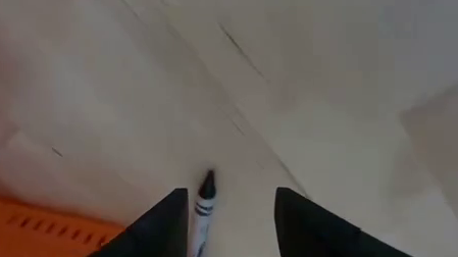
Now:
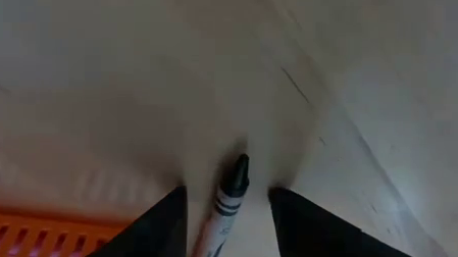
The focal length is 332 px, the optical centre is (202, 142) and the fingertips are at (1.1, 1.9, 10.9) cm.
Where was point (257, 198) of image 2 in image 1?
[225, 201]
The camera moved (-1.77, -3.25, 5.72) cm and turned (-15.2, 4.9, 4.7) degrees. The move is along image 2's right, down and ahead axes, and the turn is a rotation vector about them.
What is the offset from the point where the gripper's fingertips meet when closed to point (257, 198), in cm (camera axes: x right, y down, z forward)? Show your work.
Same point in image 1: (225, 201)
Lens distortion: small
With the camera's turn undone = (225, 201) rotated by (15.2, -4.9, -4.7) degrees = (197, 111)
Shift in y = 111 - 198 = -87 px
Pixels from centre = 111 - 142 = -31 px
Depth = (focal length * move down - pixels from centre * move ahead) / shift = (332 * (-3.25) - (-31) * 5.72) / (-87) = (-1079 - (-177.32)) / (-87) = -901.68 / (-87) = 10.4 cm
Right of the camera = (x - centre x) * depth / focal length = (257 - 202) * 10.4 / 332 = 1.7 cm
Down from the camera = (y - centre y) * depth / focal length = (198 - 142) * 10.4 / 332 = 1.8 cm
From the fingertips = (right, down, depth) - fingertips = (1.7, 1.8, 10.4) - (1.1, 1.9, 10.9) = (0.6, -0.1, -0.5) cm
Between the fingers? yes
